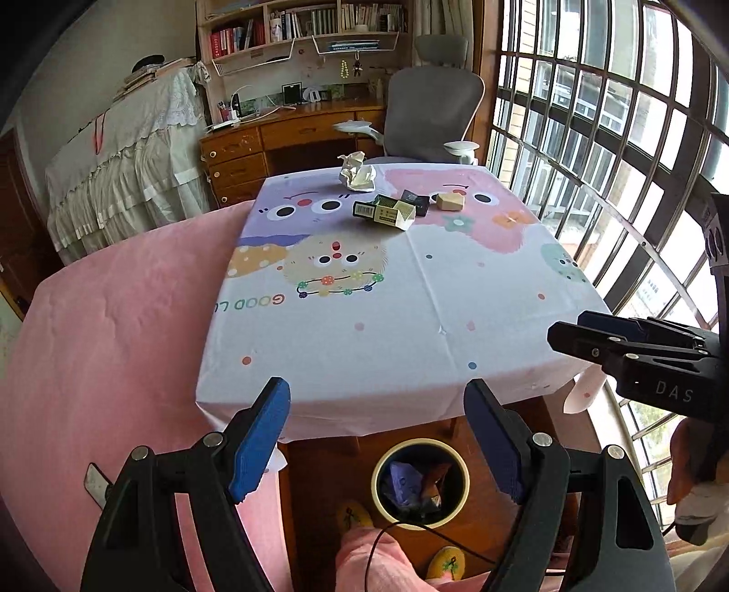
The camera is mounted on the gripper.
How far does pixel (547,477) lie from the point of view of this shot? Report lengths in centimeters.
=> Roughly 5.5 cm from the viewpoint.
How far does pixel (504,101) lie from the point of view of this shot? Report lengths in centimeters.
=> Roughly 100.9 cm from the viewpoint.
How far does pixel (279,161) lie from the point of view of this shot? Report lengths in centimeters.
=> Roughly 157.2 cm from the viewpoint.
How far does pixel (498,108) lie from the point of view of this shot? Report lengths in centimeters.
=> Roughly 108.0 cm from the viewpoint.
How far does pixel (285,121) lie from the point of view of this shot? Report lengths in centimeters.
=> Roughly 132.8 cm from the viewpoint.
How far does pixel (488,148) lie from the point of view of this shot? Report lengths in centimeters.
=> Roughly 128.1 cm from the viewpoint.
